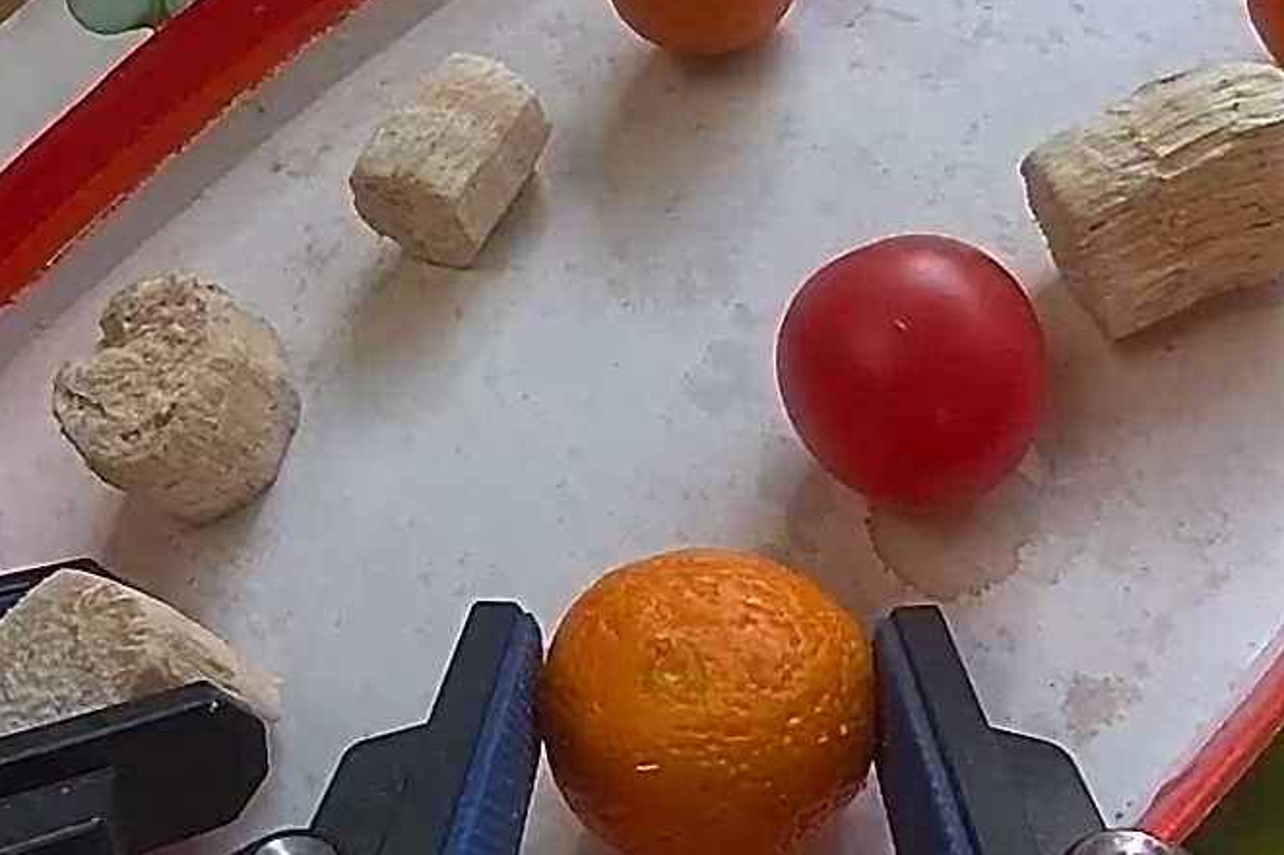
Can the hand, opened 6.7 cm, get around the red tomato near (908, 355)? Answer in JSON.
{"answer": true}
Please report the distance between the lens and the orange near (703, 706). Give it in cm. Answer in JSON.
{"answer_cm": 10.9}
